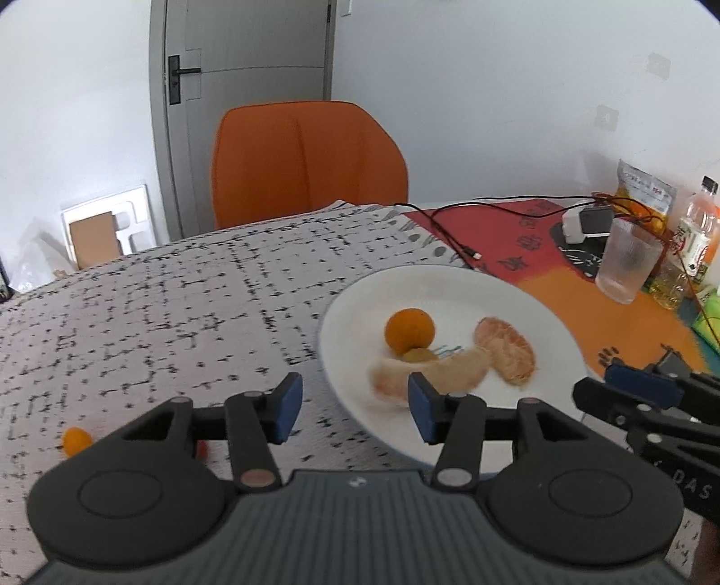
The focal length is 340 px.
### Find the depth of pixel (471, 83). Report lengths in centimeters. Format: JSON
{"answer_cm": 80.5}

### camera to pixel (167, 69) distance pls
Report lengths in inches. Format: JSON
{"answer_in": 40.3}

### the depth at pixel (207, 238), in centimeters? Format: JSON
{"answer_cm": 41.6}

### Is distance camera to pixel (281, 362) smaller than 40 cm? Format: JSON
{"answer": true}

